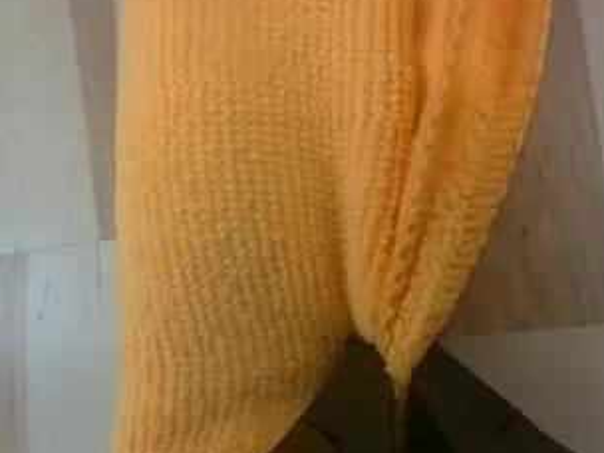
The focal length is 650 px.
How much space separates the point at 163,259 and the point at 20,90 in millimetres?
56

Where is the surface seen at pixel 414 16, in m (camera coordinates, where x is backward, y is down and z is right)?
(-0.091, -0.029, 0.016)

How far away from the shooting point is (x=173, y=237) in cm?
9.5

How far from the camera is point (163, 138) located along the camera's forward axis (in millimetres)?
96

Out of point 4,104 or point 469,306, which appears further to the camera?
point 4,104

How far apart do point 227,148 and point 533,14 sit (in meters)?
0.05

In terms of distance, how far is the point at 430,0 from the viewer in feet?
0.30

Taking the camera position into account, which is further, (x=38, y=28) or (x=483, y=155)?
(x=38, y=28)

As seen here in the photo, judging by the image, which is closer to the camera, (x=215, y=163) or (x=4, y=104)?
(x=215, y=163)

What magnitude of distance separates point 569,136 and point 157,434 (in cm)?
7.4

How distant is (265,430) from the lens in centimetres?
9.6

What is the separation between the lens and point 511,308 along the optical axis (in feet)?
0.30

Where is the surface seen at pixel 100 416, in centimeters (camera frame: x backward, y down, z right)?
(-11.9, 3.5, -3.7)

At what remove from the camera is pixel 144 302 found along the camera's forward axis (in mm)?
96

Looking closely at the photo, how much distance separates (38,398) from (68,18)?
0.238 feet

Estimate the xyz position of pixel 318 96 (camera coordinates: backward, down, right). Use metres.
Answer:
(-0.093, -0.019, 0.002)

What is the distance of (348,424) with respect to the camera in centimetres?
7.2

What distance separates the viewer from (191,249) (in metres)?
0.09

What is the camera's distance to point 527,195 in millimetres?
92
